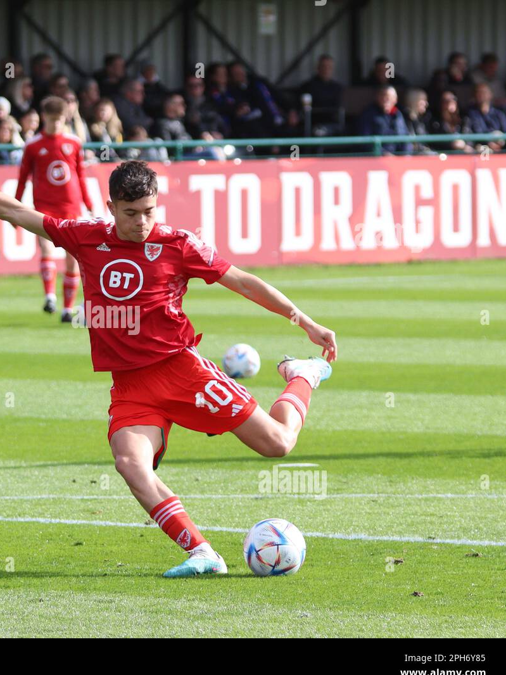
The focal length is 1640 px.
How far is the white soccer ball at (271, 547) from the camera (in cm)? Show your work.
Opposite edges: (243, 547), (306, 547)
Physical size ≈ 27.0 cm
Size in pixels = 306 - 243 = 63 px
Distance = focal length * physical size / size in pixels = 1640 * 27.0 / 63 = 702.9 cm
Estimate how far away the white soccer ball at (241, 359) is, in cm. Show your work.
Opposite edges: (222, 361), (260, 361)
Physical size ≈ 31.4 cm
Size in pixels = 260 - 222 = 38 px
Distance = focal length * physical size / size in pixels = 1640 * 31.4 / 38 = 1355.2 cm
